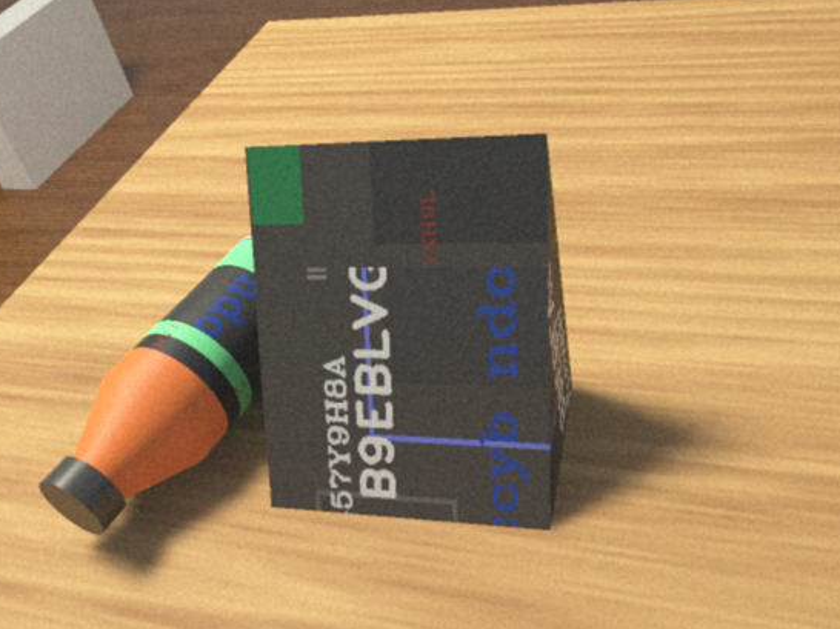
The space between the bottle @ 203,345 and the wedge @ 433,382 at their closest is 1 centimetre.
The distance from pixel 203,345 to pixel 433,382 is 10 centimetres.
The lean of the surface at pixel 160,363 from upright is 73 deg.
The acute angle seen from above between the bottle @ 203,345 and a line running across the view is 61 deg.
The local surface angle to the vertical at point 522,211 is 32 deg.
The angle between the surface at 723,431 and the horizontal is 0 deg.
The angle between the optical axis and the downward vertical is 50 deg.
